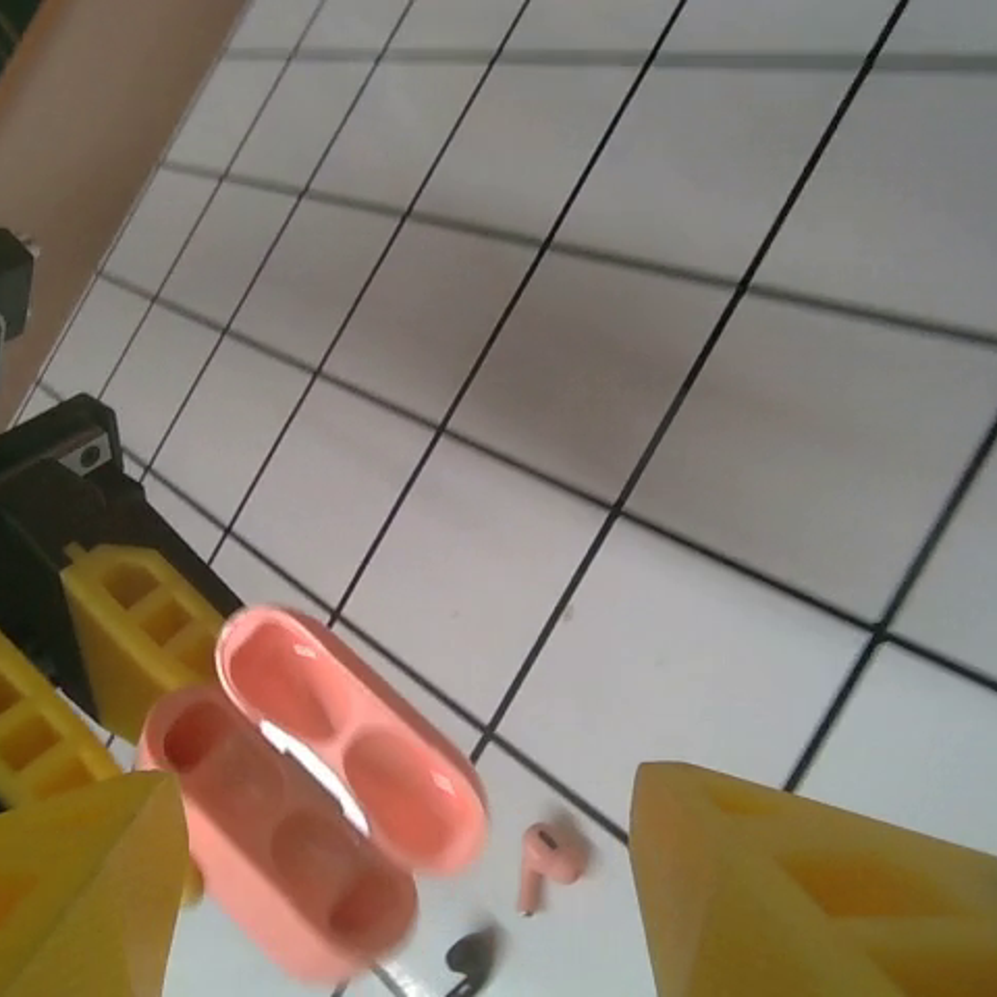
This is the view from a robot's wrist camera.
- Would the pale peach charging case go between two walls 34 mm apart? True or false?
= false
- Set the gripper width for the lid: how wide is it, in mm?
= 19
